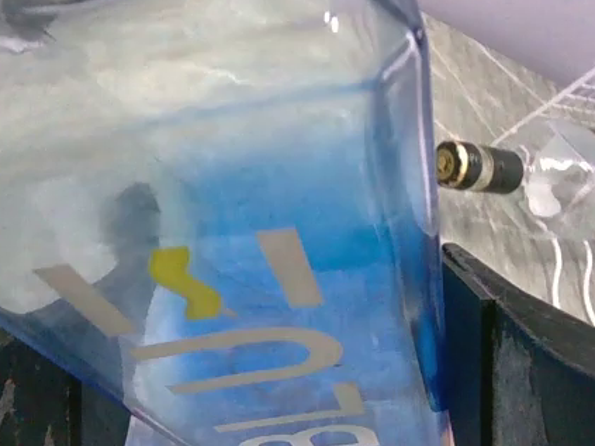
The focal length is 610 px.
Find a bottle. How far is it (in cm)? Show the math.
Pixel: (584, 187)
Opposite edges: (556, 236), (567, 121)
Size in the image = √((567 - 556)² + (236 - 121)²) = 116 px
True size ≈ 8.5 cm
Depth = focal length · true size / size in the image = 610 · 8.5 / 116 = 44.7 cm
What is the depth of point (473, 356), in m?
0.108
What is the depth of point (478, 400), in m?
0.105
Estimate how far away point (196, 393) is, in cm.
9.4
